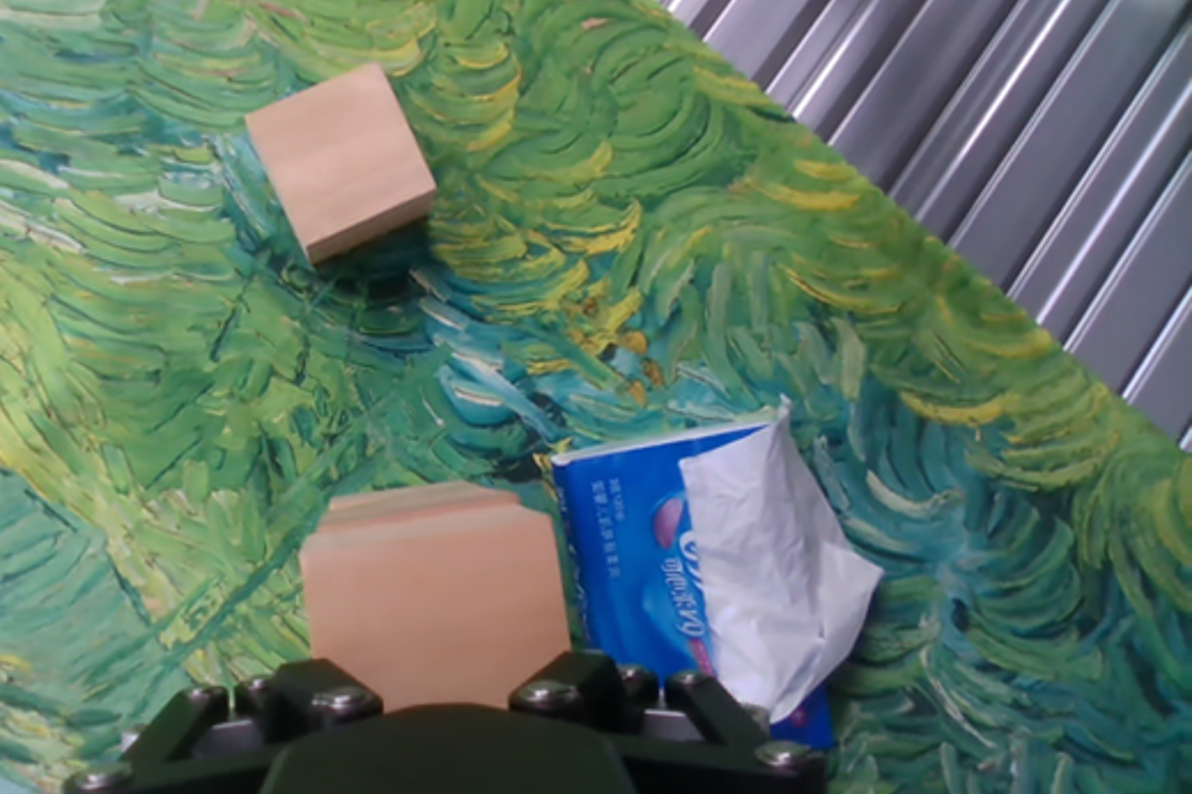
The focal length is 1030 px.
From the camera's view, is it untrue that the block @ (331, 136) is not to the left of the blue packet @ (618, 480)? yes
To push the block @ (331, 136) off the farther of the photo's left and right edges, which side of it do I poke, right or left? left
